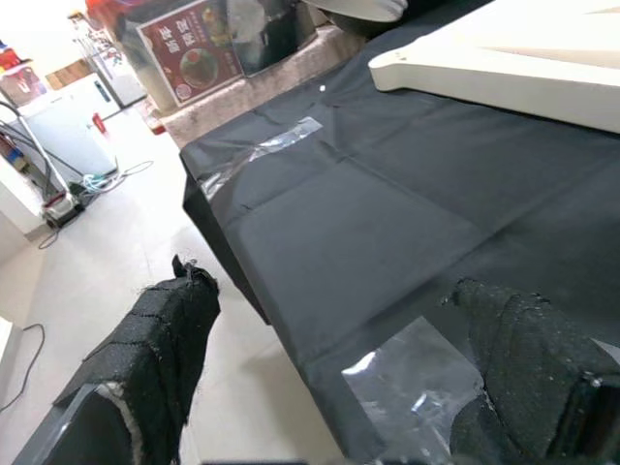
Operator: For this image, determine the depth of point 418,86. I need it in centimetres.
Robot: 47.6 centimetres
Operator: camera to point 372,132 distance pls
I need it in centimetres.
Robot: 42.4 centimetres
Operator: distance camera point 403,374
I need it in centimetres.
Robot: 19.6 centimetres
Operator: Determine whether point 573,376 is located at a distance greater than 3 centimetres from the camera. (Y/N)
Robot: Y
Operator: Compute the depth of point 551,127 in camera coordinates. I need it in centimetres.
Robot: 31.5 centimetres
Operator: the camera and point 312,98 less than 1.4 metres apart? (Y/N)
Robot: Y
